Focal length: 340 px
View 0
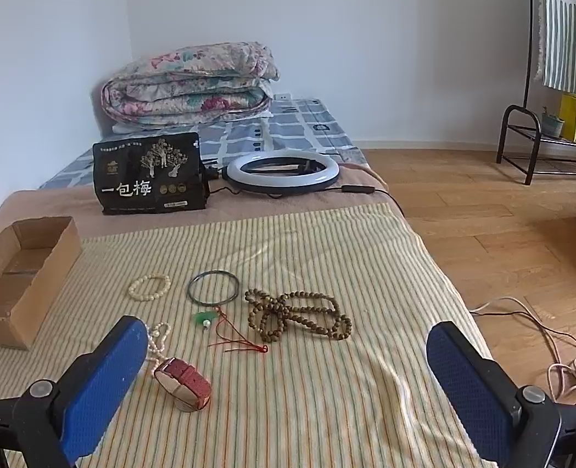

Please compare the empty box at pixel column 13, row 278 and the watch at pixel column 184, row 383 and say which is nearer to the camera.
Looks like the watch.
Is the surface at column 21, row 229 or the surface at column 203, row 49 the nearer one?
I'd say the surface at column 21, row 229.
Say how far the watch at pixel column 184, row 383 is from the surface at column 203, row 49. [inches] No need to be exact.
Close to 51 in.
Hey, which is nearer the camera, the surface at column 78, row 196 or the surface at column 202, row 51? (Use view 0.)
The surface at column 78, row 196 is nearer.
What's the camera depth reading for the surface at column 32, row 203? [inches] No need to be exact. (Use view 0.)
Depth: 27 in.
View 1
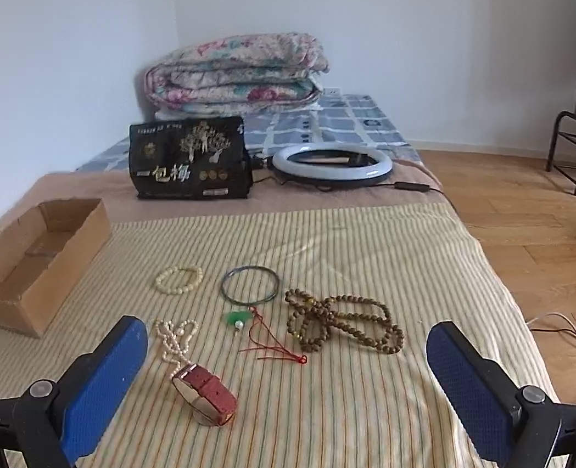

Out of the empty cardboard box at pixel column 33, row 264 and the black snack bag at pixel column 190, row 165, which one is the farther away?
The black snack bag, it's more distant.
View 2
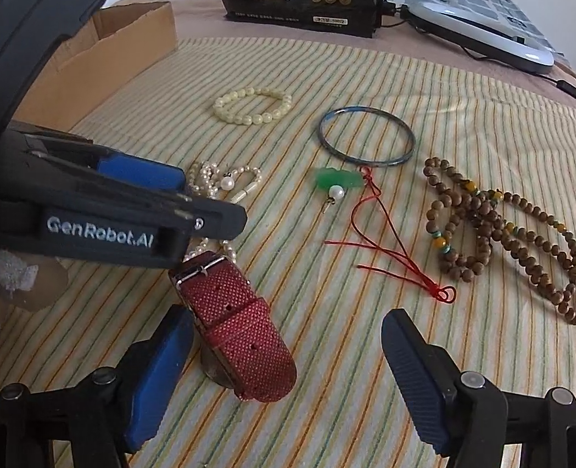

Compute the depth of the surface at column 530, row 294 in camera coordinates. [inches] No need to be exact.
That's 6 in.
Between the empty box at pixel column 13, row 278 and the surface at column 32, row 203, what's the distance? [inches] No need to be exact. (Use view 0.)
Estimated: 14 in.
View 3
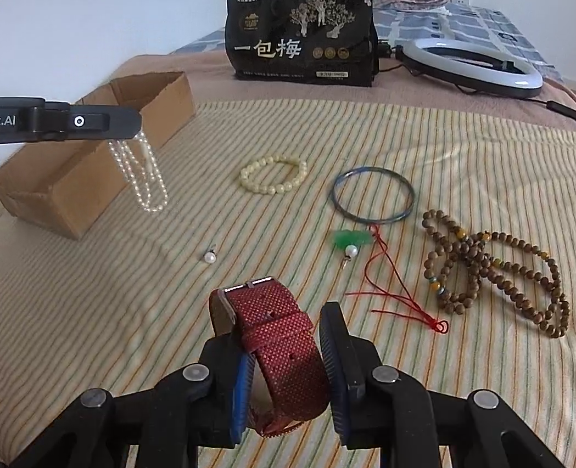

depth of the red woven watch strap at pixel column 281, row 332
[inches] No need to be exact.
Roughly 4 in from the viewpoint.
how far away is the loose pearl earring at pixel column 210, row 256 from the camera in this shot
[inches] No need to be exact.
10 in from the camera.
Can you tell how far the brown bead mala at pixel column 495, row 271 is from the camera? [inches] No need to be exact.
Somewhere near 8 in.
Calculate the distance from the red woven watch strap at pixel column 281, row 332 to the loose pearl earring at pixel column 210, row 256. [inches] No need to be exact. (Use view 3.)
7 in or so.
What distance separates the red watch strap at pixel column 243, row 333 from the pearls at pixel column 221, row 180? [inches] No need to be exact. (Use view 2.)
About 5 in.
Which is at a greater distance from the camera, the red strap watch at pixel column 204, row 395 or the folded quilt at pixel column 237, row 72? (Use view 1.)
Looks like the folded quilt.
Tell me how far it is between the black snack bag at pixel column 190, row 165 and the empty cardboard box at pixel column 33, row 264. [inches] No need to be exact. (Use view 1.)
13 in or so.
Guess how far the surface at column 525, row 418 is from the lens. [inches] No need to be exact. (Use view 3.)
It's 5 in away.
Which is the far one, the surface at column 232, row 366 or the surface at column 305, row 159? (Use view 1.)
My answer is the surface at column 305, row 159.
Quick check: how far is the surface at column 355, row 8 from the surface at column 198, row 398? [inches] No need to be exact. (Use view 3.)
My estimate is 19 in.
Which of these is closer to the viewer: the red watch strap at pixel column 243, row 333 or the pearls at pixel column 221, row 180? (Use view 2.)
That would be the red watch strap.
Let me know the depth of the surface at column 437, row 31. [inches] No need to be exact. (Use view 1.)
About 56 in from the camera.
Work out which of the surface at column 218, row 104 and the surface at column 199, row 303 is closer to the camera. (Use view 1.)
The surface at column 199, row 303, by the look of it.
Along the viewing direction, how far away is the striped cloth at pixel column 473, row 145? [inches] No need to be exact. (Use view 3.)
About 12 in.
